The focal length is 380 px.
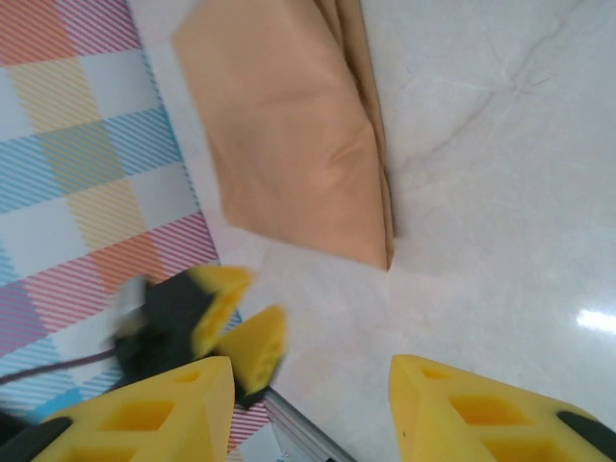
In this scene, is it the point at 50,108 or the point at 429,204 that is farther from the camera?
the point at 50,108

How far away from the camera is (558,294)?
0.584ft

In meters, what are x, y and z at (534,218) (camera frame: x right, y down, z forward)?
(0.107, -0.006, 0.173)

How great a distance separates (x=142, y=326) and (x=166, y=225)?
390mm

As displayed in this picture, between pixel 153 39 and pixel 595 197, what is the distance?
49.0 cm

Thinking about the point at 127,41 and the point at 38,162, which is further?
the point at 127,41

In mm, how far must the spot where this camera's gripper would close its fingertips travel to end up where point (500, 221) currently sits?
142

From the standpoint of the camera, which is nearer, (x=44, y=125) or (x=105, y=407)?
(x=105, y=407)

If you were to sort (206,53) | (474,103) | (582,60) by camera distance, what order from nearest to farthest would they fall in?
(582,60) < (474,103) < (206,53)

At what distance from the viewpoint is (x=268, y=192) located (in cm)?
32.4

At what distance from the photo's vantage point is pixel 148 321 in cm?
23.6

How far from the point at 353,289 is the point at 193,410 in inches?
10.26

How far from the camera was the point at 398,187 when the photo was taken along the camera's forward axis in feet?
0.767

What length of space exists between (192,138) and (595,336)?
449 millimetres

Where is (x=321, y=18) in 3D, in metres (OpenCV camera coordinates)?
(0.010, -0.117, 0.206)

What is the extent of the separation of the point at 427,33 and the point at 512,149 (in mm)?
69

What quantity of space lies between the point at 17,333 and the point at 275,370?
0.422 meters

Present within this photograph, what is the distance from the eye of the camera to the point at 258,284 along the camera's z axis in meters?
0.496

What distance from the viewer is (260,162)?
316mm

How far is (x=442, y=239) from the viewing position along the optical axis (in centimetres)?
22.2

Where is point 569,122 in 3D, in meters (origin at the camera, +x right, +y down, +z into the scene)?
(0.105, -0.043, 0.148)

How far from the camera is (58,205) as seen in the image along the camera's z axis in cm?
51.9

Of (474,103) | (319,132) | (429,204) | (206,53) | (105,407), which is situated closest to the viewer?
(105,407)

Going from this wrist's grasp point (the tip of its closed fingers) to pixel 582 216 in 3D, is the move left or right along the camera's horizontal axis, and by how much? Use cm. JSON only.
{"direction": "right", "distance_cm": 11.6}

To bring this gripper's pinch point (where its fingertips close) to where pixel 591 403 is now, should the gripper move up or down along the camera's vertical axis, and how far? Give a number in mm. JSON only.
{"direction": "down", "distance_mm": 50}

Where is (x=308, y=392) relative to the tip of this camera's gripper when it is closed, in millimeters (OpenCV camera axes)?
(5, 178, 409)

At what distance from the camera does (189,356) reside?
8.47 inches
